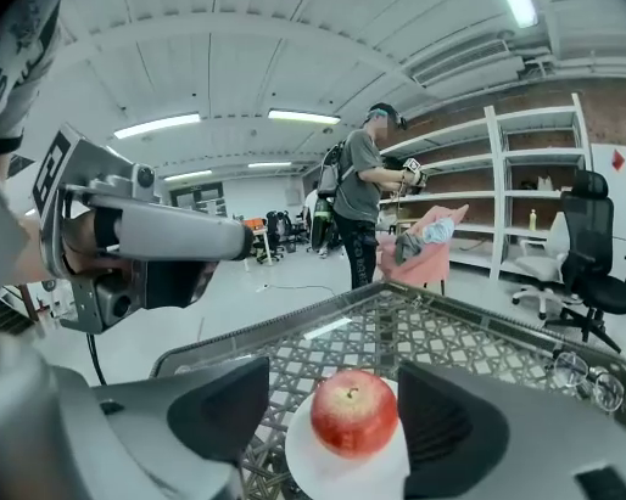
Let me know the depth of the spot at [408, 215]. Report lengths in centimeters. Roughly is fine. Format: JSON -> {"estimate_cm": 245}
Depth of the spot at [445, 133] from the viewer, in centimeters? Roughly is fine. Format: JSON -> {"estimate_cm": 163}
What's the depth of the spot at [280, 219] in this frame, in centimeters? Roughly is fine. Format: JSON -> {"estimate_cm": 457}
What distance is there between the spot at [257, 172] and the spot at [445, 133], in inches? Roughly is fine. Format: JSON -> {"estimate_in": 171}
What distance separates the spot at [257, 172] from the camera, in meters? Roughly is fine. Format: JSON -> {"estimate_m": 4.72}
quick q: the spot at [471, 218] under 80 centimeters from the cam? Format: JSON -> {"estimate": false}
